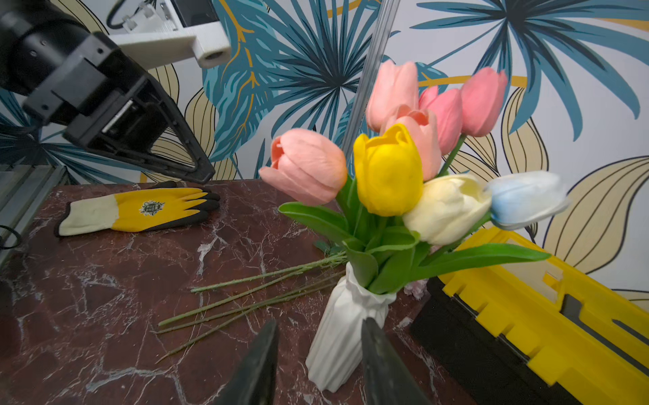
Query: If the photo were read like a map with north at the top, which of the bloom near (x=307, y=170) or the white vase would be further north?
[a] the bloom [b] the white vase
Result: [a] the bloom
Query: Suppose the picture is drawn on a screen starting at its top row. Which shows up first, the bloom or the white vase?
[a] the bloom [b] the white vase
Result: [a] the bloom
